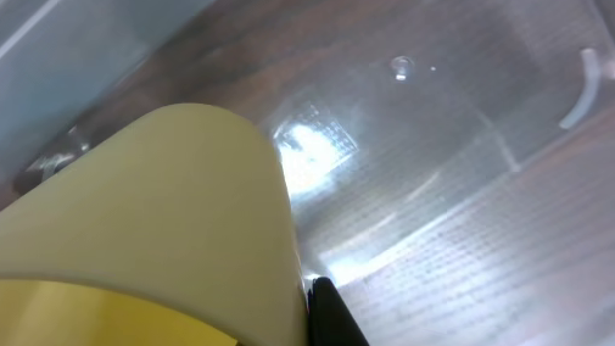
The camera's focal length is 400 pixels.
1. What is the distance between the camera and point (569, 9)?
Maybe 18.3 cm.
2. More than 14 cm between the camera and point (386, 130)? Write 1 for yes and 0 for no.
1
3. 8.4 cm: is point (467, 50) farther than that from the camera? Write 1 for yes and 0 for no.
1
